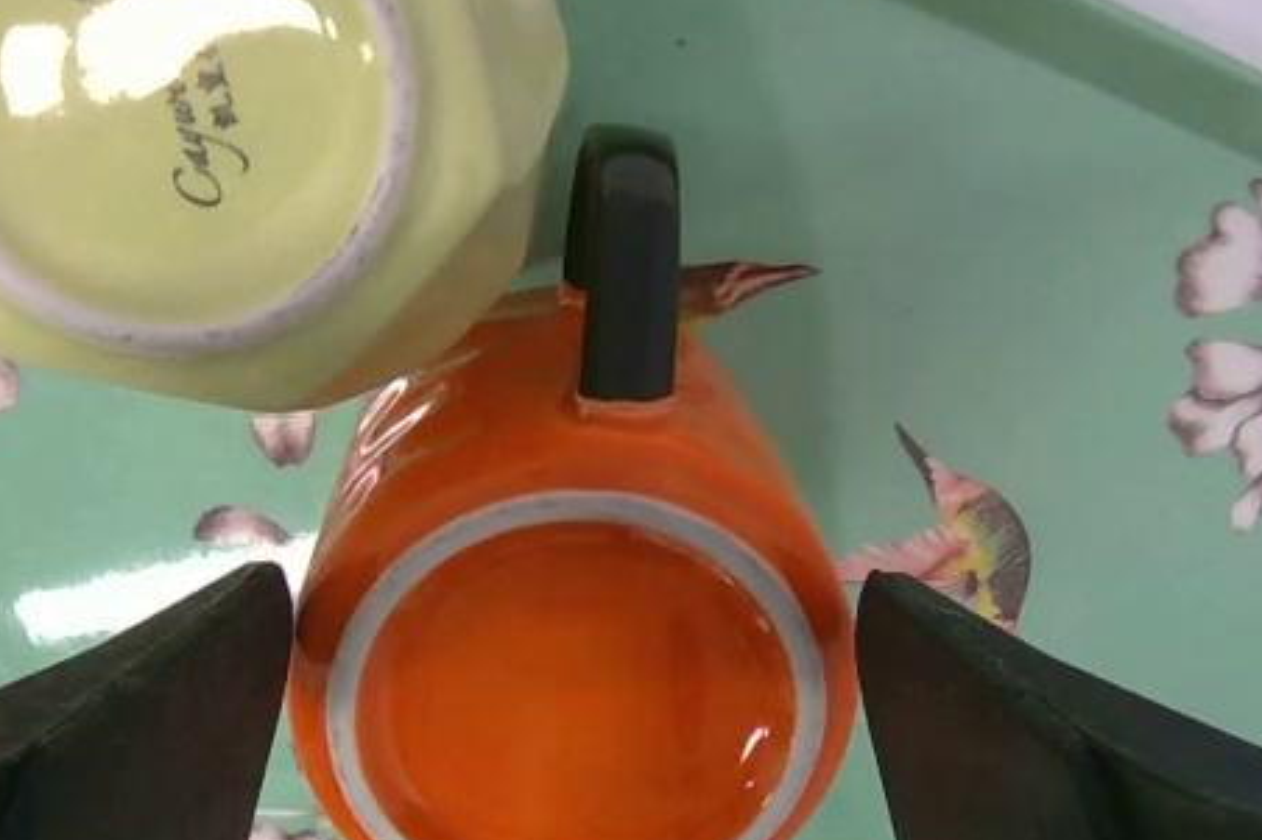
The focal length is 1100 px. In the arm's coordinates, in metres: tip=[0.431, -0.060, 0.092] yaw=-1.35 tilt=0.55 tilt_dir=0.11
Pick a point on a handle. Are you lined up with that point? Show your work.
Handle: at (621, 249)
Where the gripper would land: (572, 592)
Error right in the picture: about 0.008 m
Error up in the picture: about 0.043 m
Picture right, in the arm's axes = (cos(yaw), sin(yaw)) = (cos(-1.35), sin(-1.35)) = (0.219, -0.976)
Picture up, in the arm's axes = (-sin(yaw), cos(yaw)) = (0.976, 0.219)
Move = error right * picture right + error up * picture up = 0.008 * (0.219, -0.976) + 0.043 * (0.976, 0.219) = (0.044, 0.002) m
Goal = tip + move = (0.431, -0.060) + (0.044, 0.002) = (0.475, -0.058) m
Length of the move = sqrt(0.044^2 + 0.002^2) = 0.044 m
Lined up (within 0.02 m)? 0.044 >= 0.02, so no
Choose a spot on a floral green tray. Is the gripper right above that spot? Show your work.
Floral green tray: at (1056, 277)
Where the gripper would land: (572, 592)
Error right in the picture: about 0.103 m
Error up in the picture: about 0.029 m
Picture right, in the arm's axes = (cos(yaw), sin(yaw)) = (cos(-1.35), sin(-1.35)) = (0.219, -0.976)
Picture up, in the arm's axes = (-sin(yaw), cos(yaw)) = (0.976, 0.219)
Move = error right * picture right + error up * picture up = 0.103 * (0.219, -0.976) + 0.029 * (0.976, 0.219) = (0.051, -0.094) m
Goal = tip + move = (0.431, -0.060) + (0.051, -0.094) = (0.482, -0.154) m
Length of the move = sqrt(0.051^2 + (-0.094)^2) = 0.107 m
Lined up (within 0.02 m)? 0.107 >= 0.02, so no
